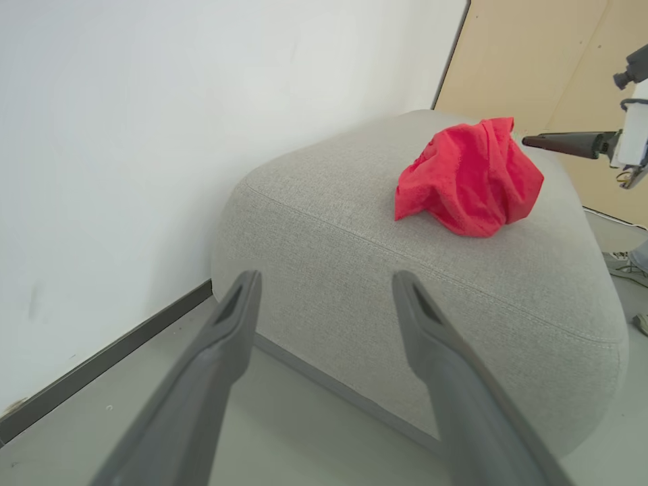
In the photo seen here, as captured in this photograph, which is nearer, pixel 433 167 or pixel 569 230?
pixel 433 167

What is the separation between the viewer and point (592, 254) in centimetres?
41.4

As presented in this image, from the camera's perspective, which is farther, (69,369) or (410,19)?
(410,19)

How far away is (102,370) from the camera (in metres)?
0.516

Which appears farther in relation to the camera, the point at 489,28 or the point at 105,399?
the point at 489,28

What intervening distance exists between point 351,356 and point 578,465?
50.1 centimetres

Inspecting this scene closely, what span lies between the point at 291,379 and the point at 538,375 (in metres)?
0.395

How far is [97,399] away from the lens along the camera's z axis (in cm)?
47.7

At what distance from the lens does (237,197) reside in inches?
17.47

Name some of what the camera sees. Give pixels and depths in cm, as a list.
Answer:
- garment (469,178): 36.2 cm
- seat (374,269): 38.0 cm
- wooden panel (543,54): 158.5 cm

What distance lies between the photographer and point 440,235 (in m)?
0.387

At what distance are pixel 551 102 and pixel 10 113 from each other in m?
2.065

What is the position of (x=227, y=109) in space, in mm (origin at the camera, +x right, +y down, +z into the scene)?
(-150, -207, 523)

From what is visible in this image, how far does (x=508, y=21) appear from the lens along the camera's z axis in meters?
1.599

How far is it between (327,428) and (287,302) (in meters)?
0.246

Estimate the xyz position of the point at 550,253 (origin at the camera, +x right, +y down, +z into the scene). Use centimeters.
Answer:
(27.6, 1.3, 38.9)

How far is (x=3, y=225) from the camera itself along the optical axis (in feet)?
1.047

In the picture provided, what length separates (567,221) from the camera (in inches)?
18.47
